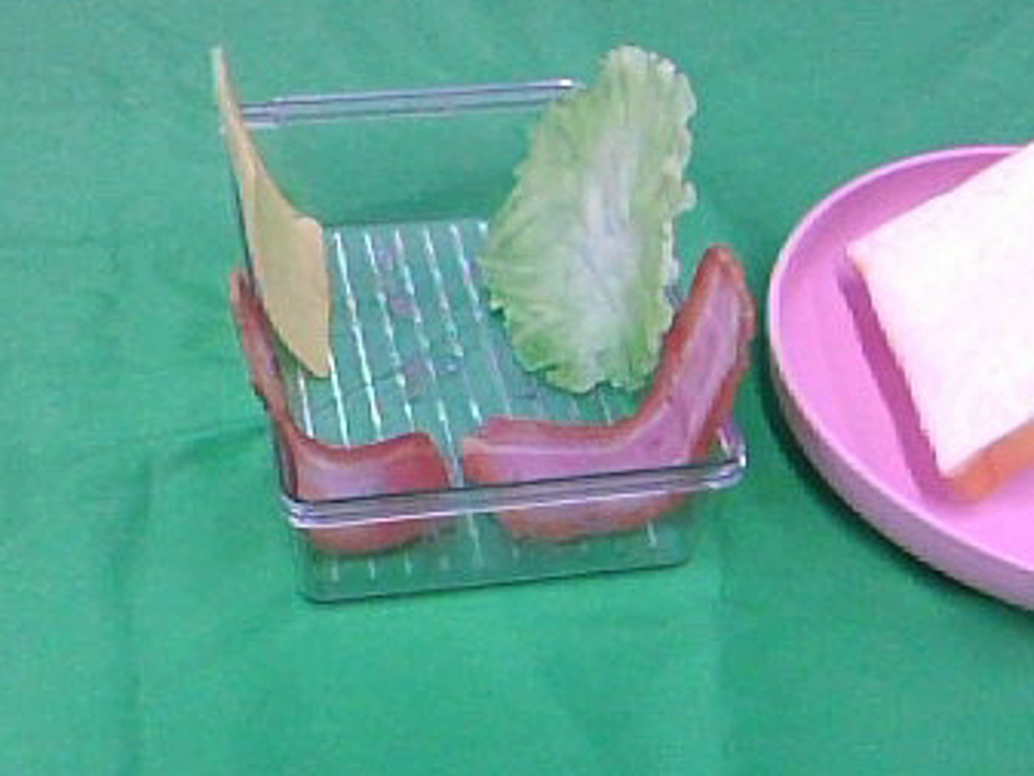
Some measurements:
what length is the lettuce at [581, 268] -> 11.0 cm
